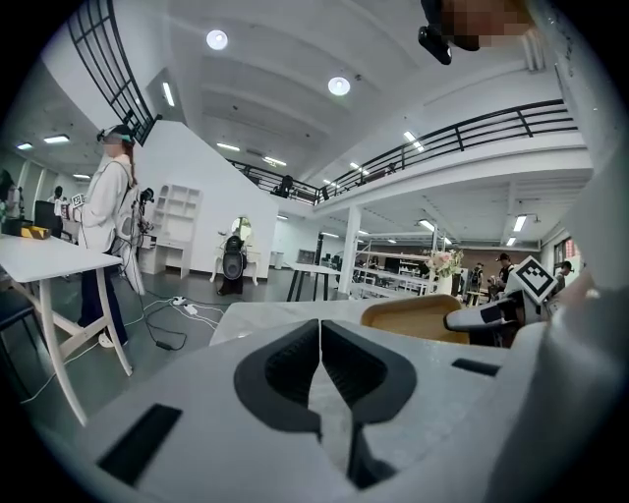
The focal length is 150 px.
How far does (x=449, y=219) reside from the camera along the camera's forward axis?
11.238 ft

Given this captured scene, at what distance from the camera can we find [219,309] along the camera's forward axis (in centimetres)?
160.4

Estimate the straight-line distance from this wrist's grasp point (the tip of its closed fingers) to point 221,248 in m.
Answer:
3.237

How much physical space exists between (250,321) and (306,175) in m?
7.992

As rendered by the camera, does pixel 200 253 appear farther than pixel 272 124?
No

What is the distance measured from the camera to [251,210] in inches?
129.00

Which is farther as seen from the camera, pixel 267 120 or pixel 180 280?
pixel 267 120

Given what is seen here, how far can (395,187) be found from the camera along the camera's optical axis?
2735mm

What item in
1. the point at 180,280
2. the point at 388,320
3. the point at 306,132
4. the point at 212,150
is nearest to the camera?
the point at 388,320

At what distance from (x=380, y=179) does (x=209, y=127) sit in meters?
7.450

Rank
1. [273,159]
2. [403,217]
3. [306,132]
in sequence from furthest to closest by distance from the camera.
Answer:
[273,159] > [306,132] > [403,217]

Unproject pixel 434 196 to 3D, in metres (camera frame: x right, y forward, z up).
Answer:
(2.563, 2.616, 1.119)

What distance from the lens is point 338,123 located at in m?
4.577

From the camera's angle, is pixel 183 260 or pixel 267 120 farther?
pixel 267 120

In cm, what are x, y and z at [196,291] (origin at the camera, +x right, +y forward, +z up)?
(-190.2, 192.1, -67.8)

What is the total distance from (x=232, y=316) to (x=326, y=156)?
266.71 inches

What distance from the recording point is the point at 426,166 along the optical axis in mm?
2091

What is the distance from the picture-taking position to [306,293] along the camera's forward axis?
3251mm

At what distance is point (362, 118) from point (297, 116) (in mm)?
2370

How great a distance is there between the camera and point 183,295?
1.628 m

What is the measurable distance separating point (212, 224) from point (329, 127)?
5.417m

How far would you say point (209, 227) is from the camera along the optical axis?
9.263 ft

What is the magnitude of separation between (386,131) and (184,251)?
6946mm

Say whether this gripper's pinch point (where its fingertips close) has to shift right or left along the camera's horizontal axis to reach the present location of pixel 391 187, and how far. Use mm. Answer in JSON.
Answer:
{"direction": "right", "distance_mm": 1582}

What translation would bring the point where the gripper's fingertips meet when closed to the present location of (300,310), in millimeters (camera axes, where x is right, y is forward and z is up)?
(-63, 371, -160)

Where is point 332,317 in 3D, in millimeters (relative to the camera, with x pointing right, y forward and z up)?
(54, 467, -232)

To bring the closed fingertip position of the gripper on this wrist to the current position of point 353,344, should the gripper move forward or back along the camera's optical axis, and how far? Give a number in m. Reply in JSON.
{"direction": "back", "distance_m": 0.023}
